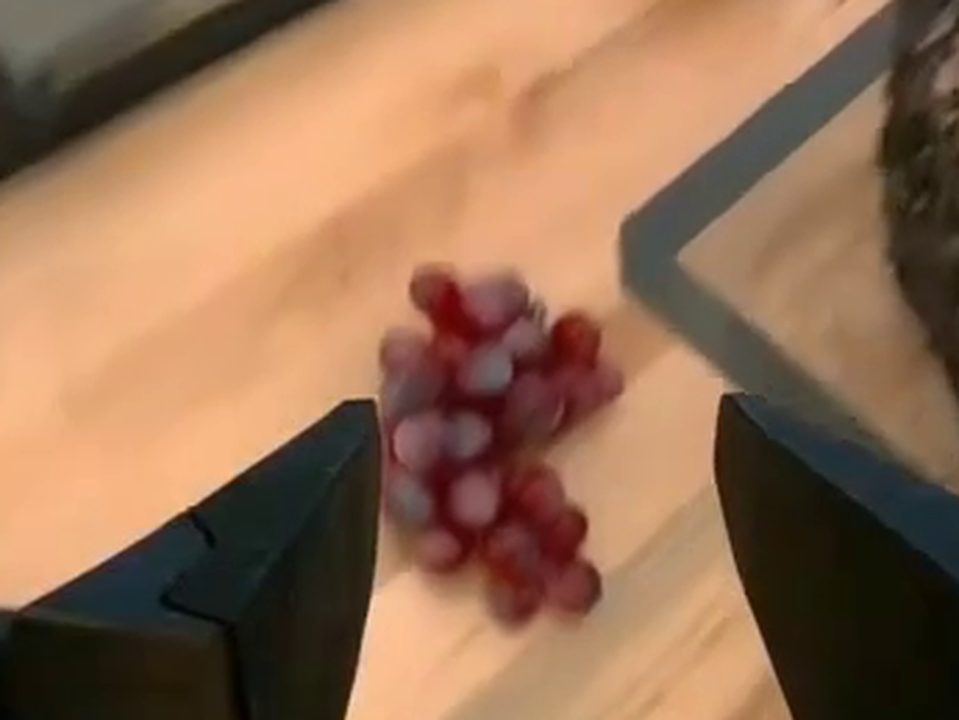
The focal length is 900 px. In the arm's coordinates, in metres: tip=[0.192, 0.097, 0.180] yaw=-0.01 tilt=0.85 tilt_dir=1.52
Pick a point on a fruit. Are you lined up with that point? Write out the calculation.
Fruit: at (496, 379)
Going straight down, the gripper lands at: (474, 649)
Offset right in the picture ≈ 0.006 m
Offset up in the picture ≈ 0.081 m
Picture right, in the arm's axes = (cos(yaw), sin(yaw)) = (cos(-0.01), sin(-0.01)) = (1.000, -0.010)
Picture up, in the arm's axes = (-sin(yaw), cos(yaw)) = (0.010, 1.000)
Move = offset right · picture right + offset up · picture up = 0.006 · (1.000, -0.010) + 0.081 · (0.010, 1.000) = (0.007, 0.081) m
New position = tip + move = (0.192, 0.097) + (0.007, 0.081) = (0.199, 0.178) m
Length of the move = √(0.007² + 0.081²) = 0.081 m
Lined up (within 0.02 m)? 0.081 ≥ 0.02, so no
